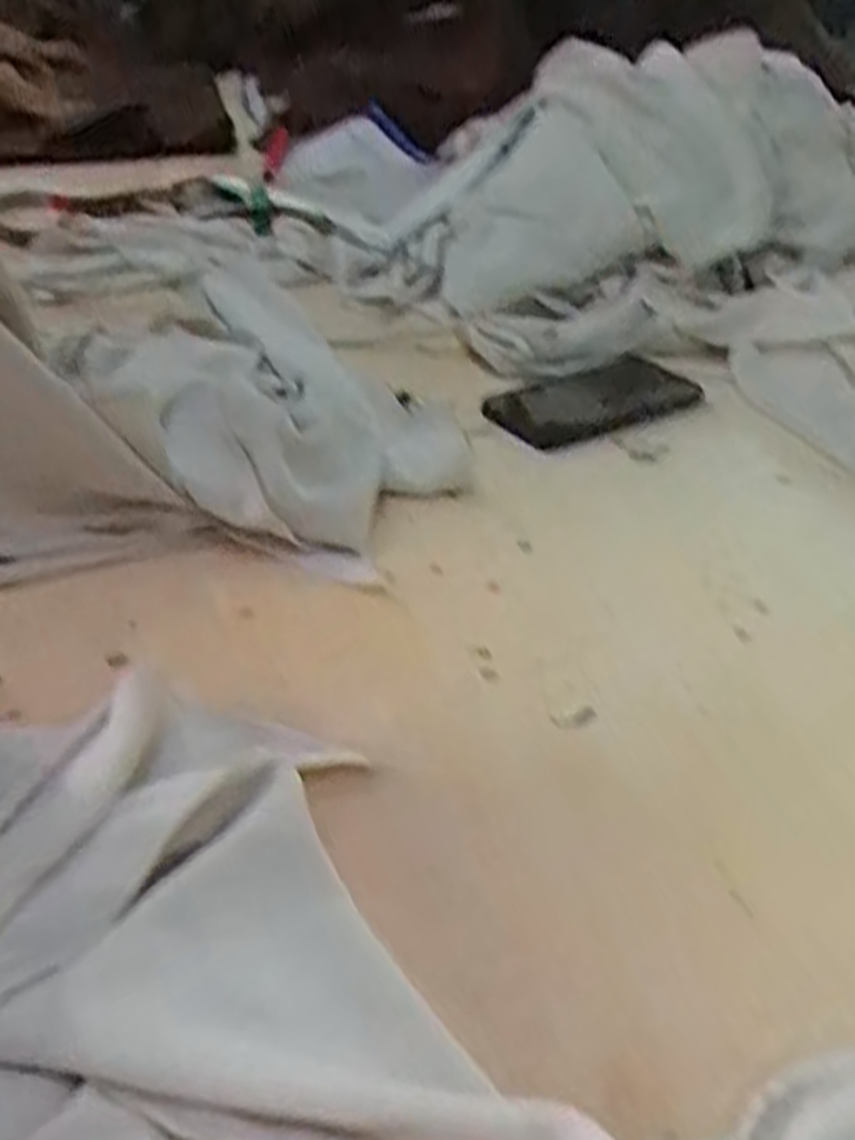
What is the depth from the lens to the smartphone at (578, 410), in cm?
76.7
